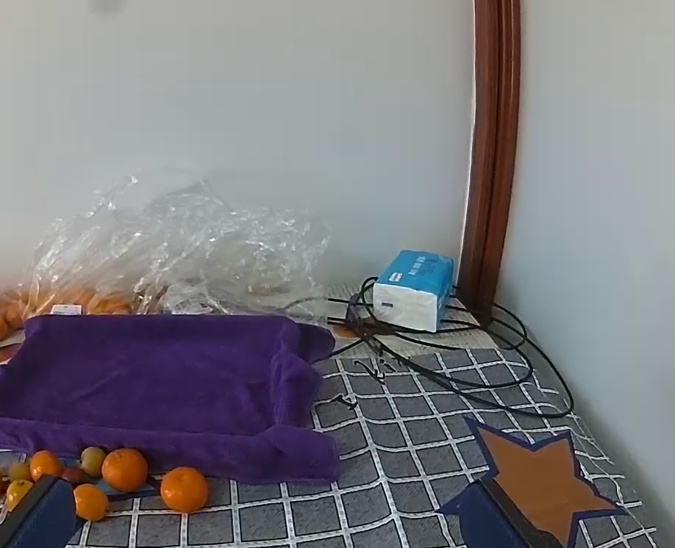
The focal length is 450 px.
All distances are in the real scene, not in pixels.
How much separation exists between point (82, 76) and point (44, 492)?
624 mm

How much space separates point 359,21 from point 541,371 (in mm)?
547

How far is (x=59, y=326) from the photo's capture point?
1.640 ft

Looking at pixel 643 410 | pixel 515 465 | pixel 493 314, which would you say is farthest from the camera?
pixel 493 314

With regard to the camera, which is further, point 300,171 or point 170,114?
point 300,171

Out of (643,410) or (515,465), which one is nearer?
(515,465)

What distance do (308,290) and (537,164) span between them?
383 millimetres

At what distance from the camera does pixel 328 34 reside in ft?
1.92

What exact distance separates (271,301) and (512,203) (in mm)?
404

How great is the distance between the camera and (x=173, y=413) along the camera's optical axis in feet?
1.36

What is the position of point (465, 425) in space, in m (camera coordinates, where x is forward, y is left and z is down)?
(0.426, -0.133, 0.147)

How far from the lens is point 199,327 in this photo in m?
0.53

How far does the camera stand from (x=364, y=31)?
0.59 meters

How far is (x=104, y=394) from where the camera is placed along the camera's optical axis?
0.43 metres

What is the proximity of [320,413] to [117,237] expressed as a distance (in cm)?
38.1

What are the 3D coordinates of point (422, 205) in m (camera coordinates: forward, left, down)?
(0.719, -0.138, -0.112)

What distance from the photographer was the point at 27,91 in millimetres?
503

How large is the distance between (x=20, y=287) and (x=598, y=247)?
2.569 ft

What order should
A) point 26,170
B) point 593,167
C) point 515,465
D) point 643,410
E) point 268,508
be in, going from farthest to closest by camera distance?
point 26,170 → point 593,167 → point 643,410 → point 515,465 → point 268,508

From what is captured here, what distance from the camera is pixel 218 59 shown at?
0.56 m

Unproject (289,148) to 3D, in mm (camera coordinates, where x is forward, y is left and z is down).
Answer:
(638, 65, -183)

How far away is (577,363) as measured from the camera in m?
0.53

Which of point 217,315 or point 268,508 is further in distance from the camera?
point 217,315
